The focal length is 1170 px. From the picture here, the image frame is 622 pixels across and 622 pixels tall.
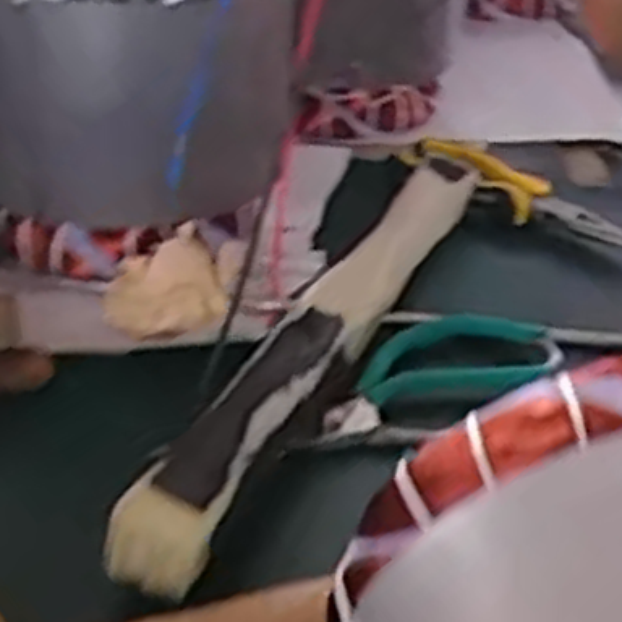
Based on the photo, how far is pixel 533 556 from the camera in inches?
8.60

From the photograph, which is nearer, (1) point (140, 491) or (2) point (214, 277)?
(1) point (140, 491)

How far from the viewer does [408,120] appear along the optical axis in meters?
0.77

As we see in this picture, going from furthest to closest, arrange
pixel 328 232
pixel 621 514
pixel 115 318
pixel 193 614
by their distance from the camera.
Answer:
1. pixel 328 232
2. pixel 115 318
3. pixel 193 614
4. pixel 621 514

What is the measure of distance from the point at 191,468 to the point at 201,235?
0.16 meters

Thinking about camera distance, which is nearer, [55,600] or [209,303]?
[55,600]

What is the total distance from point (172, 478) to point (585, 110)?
0.70 metres

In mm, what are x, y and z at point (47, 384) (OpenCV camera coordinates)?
(-106, 30, 485)

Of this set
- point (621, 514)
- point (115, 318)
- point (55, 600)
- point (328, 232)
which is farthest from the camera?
point (328, 232)

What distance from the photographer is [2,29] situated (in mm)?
470

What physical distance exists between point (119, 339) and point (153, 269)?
3.3cm

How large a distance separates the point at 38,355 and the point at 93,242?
0.08 m

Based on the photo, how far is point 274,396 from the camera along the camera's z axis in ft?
1.42

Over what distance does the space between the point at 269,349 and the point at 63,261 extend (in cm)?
14.4

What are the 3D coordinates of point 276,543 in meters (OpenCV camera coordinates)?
(-0.013, 0.089, 0.455)

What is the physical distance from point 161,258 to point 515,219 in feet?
0.73

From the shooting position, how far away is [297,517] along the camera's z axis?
17.94 inches

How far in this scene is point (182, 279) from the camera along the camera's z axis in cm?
52.0

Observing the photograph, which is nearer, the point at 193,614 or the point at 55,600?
the point at 193,614

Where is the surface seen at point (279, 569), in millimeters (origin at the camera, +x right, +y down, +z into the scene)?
(-12, 99, 456)

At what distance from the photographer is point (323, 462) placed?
1.504 ft

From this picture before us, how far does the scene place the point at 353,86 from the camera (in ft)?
2.37

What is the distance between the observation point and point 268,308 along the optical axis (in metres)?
0.55
